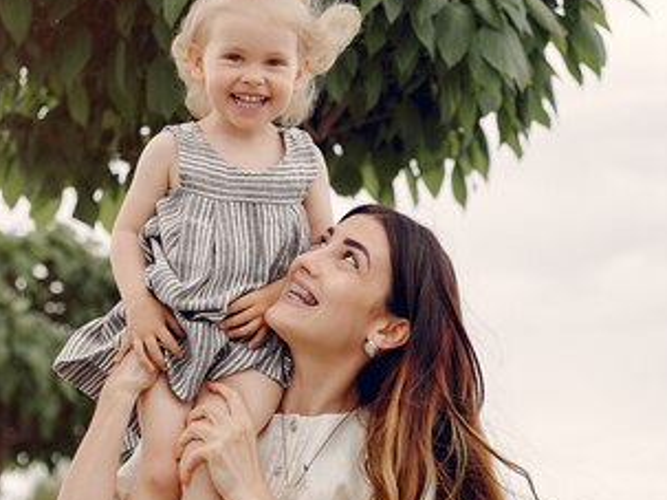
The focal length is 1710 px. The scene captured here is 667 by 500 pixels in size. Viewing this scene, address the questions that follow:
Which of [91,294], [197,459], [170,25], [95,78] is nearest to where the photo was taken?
[197,459]

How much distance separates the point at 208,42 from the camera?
3.27 metres

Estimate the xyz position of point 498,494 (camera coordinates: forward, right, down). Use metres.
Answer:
(3.19, 0.31, 0.46)

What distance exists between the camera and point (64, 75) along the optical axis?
4824 mm

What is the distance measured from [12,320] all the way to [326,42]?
26.7ft

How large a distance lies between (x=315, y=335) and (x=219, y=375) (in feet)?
0.66

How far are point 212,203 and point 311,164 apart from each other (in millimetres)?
242

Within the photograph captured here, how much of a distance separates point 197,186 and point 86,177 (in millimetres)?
2373

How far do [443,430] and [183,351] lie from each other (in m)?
0.50

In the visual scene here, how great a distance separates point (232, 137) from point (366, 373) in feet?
1.73

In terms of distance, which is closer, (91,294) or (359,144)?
(359,144)

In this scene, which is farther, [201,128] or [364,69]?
[364,69]

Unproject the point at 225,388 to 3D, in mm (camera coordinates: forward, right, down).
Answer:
(3059, -193, 248)

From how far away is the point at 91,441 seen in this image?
3010 millimetres

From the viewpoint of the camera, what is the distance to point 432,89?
4859 mm

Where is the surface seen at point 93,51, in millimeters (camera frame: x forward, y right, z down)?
(4997, -691, -571)

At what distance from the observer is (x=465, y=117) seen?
4.73 metres

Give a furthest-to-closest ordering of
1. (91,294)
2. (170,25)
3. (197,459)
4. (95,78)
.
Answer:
(91,294), (95,78), (170,25), (197,459)

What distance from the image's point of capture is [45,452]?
1193 centimetres

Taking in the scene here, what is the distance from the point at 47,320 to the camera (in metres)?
11.6

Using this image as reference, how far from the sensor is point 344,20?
3416 mm

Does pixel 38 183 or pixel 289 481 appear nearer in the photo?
pixel 289 481

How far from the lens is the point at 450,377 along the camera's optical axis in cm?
318
